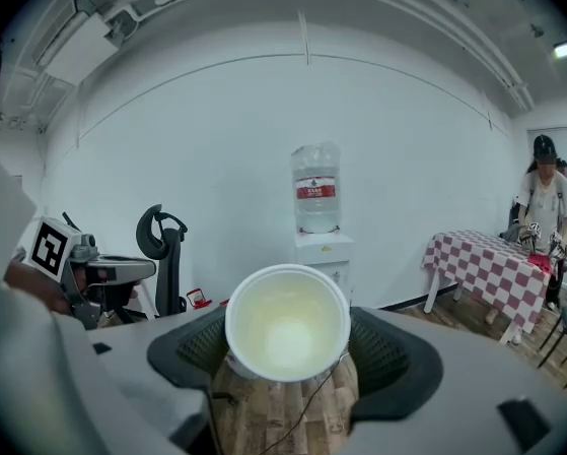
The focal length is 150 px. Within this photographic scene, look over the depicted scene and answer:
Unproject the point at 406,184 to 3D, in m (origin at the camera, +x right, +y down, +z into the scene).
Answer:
(0.866, -0.309, 0.881)

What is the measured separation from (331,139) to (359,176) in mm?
294

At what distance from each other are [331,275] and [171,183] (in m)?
1.19

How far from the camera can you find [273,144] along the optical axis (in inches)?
34.16

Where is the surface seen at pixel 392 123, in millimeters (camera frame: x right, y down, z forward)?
(740, -725, 796)

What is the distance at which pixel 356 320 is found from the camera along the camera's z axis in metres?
0.07

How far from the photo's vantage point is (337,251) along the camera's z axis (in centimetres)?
70.4

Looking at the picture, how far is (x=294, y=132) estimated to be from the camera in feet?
2.78

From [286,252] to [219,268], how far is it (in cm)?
50.3

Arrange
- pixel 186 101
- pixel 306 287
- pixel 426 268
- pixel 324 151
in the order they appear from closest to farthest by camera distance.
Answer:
1. pixel 306 287
2. pixel 324 151
3. pixel 186 101
4. pixel 426 268

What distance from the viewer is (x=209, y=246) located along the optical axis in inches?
40.08

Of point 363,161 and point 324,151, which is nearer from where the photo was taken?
point 324,151

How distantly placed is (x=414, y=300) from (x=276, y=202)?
1.54 meters

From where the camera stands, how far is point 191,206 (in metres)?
0.96

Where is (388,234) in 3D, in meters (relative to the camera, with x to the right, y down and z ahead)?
(0.758, 0.047, 0.964)

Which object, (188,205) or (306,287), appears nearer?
(306,287)

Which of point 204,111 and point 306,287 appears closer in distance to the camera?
point 306,287

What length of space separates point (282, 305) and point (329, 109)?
110.7 cm

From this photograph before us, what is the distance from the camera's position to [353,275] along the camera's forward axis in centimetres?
104.1

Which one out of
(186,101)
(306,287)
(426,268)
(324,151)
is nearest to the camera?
(306,287)

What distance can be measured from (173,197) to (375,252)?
4.906 feet

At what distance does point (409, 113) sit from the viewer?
0.76 metres

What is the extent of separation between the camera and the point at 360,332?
0.07 meters
